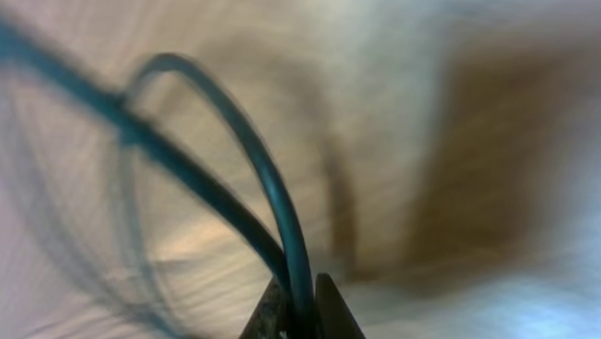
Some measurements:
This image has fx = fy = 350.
- Looking at this photo, would you say the spot at [332, 269] is nearer to the camera than the spot at [161, 309]?
- yes
- quick q: the spot at [125, 309] under 300mm from the cam?
- yes
- If I'm looking through this camera, how far away is the spot at [219, 50] (millimetres)?
- 96mm
- Report the depth value at the spot at [523, 327]. In millimetres, please.
- 84mm
- The spot at [316, 108] is how far from the camera (millimetres)?
- 89mm
